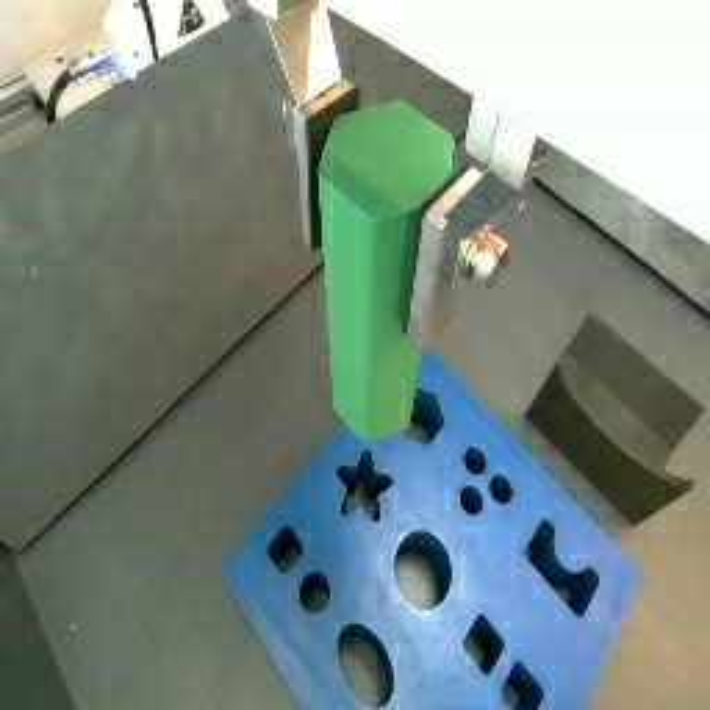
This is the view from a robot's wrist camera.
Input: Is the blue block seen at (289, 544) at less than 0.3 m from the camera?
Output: no
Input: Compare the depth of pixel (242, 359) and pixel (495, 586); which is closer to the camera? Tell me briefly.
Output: Pixel (495, 586), by the look of it.
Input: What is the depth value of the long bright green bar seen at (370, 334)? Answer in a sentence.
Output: I'd estimate 0.146 m.
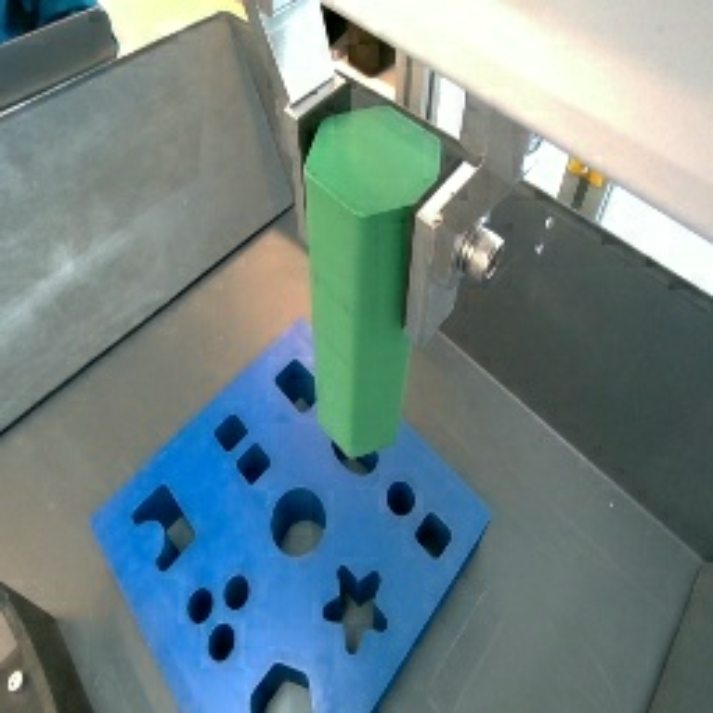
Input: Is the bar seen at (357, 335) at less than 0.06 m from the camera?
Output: no
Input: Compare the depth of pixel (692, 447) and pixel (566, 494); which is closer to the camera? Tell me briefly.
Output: Pixel (692, 447), by the look of it.
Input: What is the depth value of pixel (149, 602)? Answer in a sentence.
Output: I'd estimate 0.315 m.
